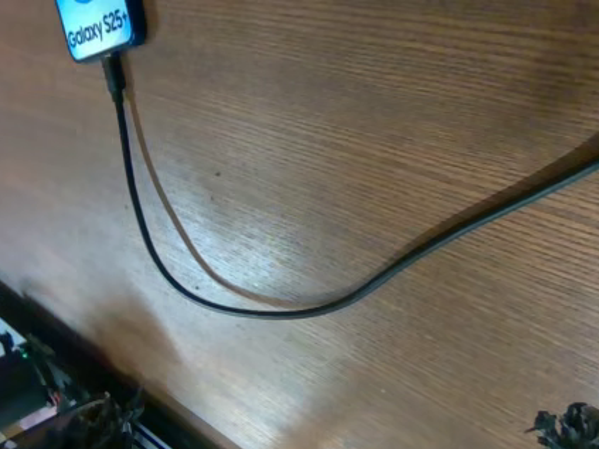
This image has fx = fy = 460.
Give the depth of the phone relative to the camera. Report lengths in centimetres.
26.1 cm.
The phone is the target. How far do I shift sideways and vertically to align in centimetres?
Approximately 13.9 cm to the left and 8.1 cm up.
